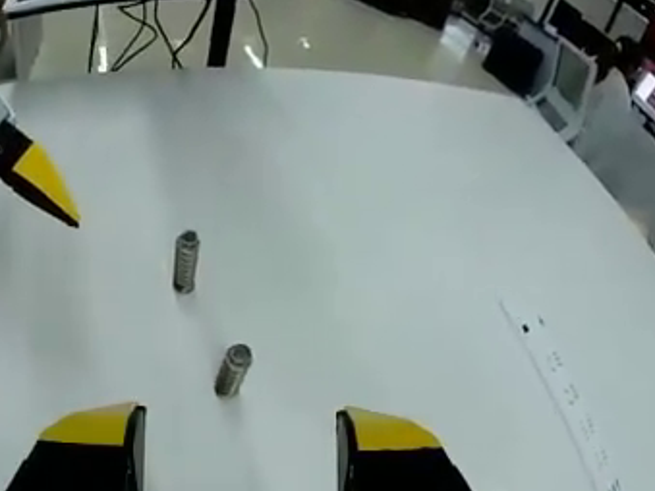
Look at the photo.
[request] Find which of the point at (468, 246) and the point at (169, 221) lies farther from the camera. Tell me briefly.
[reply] The farther one is the point at (468, 246).
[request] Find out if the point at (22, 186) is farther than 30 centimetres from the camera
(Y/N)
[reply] N
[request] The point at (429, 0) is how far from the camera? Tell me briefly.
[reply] I'd say 416.8 centimetres.
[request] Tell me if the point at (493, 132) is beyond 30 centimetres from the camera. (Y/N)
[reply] Y
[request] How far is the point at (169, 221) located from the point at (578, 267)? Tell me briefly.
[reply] Straight line: 53.6 centimetres.
